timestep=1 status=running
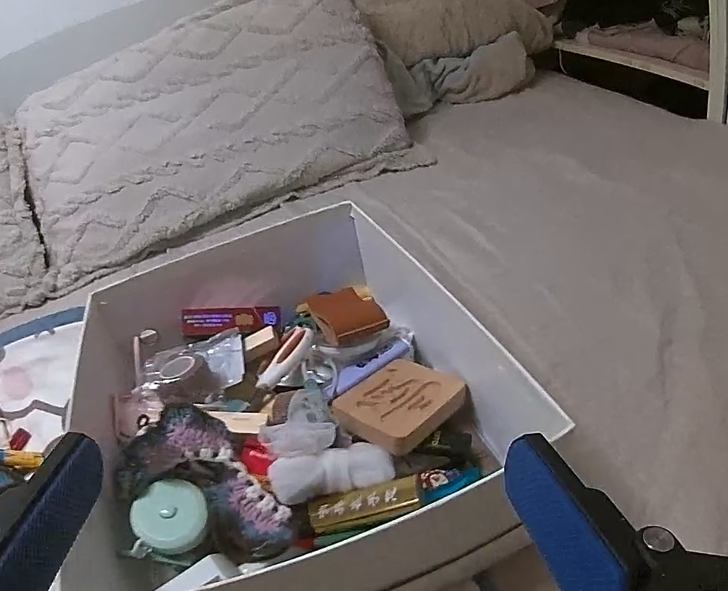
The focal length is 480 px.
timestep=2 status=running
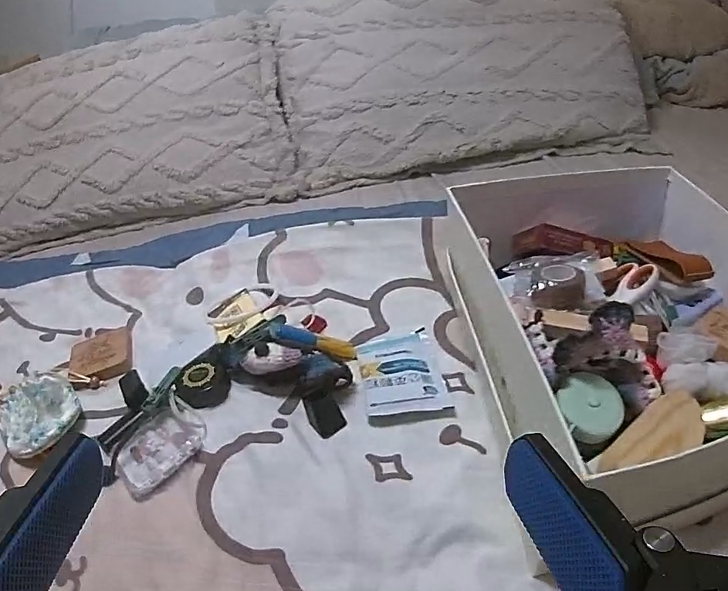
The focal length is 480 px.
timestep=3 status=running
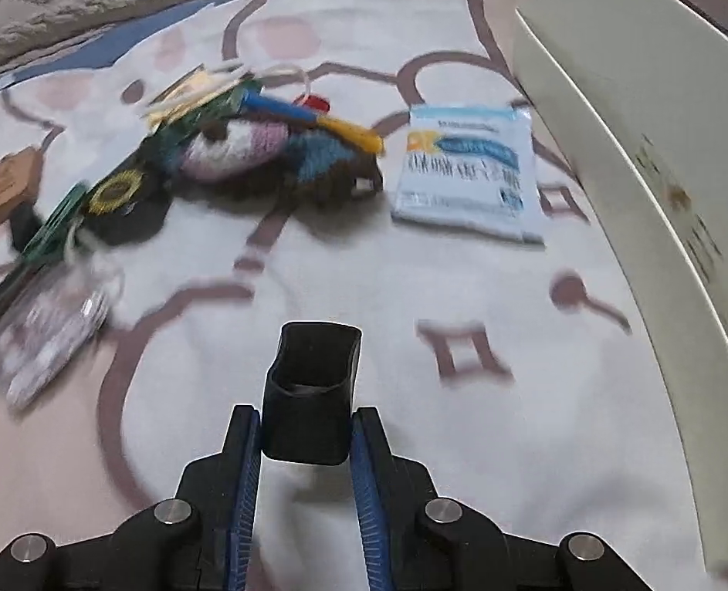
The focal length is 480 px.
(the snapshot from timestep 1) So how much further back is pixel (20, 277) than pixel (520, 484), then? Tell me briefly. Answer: 52.4 cm.
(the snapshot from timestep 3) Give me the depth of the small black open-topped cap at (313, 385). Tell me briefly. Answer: About 11.1 cm.
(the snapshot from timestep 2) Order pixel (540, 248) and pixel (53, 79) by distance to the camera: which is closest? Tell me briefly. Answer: Pixel (540, 248) is in front.
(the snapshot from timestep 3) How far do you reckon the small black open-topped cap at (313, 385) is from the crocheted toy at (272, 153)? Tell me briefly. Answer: I get 11.7 cm.
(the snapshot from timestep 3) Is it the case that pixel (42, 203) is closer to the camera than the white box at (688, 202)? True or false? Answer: False
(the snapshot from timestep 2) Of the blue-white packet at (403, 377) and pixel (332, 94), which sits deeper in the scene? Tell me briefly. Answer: Probably pixel (332, 94).
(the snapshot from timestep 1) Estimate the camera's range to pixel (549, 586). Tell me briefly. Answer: 23.9 cm, roughly.
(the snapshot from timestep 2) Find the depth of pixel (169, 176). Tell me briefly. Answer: The camera is 69.5 cm from pixel (169, 176).
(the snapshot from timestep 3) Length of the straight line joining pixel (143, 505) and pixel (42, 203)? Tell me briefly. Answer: Roughly 22.8 cm.
